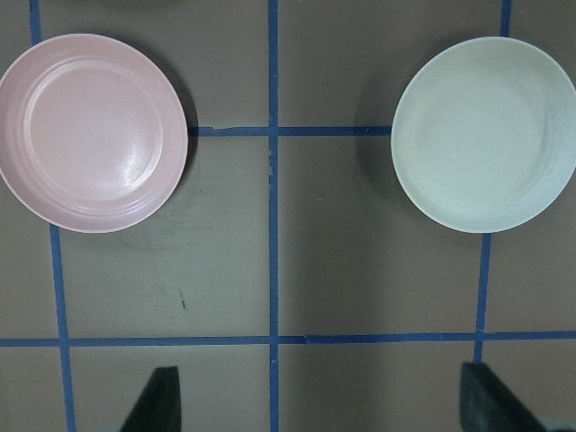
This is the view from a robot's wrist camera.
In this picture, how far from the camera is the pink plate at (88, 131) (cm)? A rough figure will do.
48 centimetres
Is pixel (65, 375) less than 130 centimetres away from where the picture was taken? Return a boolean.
true
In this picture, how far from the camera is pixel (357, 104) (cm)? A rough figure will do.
49 centimetres
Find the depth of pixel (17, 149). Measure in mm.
476 millimetres
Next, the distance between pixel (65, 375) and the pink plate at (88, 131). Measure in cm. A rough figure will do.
29 centimetres
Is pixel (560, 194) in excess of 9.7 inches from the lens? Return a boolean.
true
